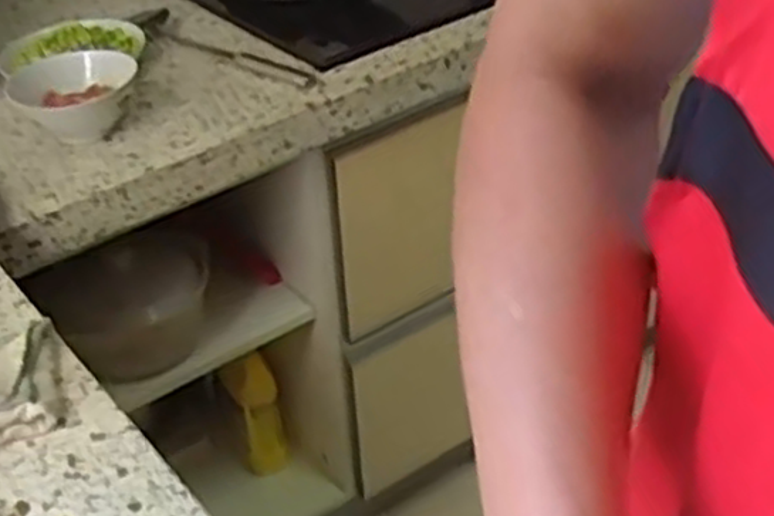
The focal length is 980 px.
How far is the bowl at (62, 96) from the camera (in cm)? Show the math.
Endpoints: (4, 83), (132, 83)
Actual span ~ 13.3 cm
Span in pixels = 132 - 4 = 128 px
Depth = focal length * actual span / span in pixels = 980 * 13.3 / 128 = 101.8 cm
